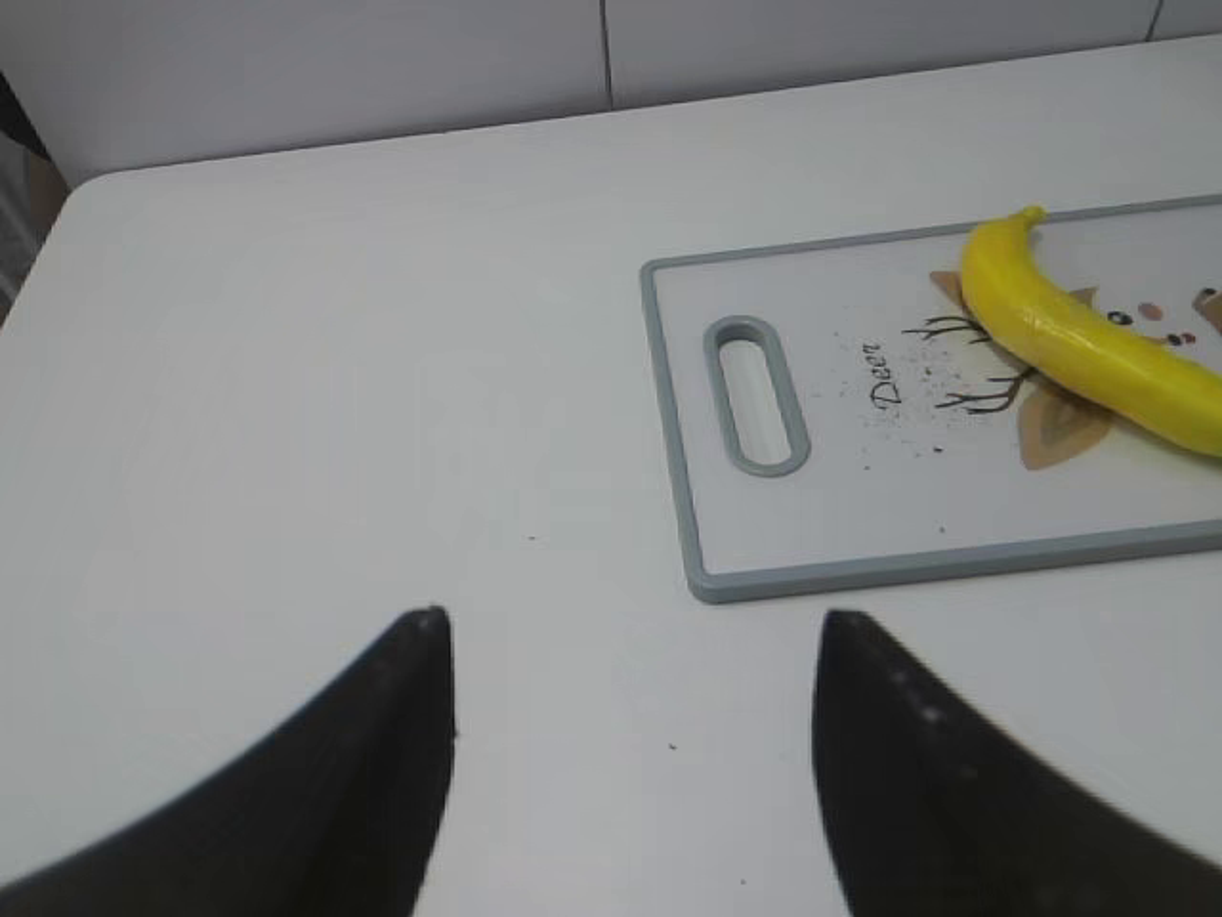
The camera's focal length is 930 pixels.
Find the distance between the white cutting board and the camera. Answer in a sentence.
Its depth is about 42.5 centimeters.
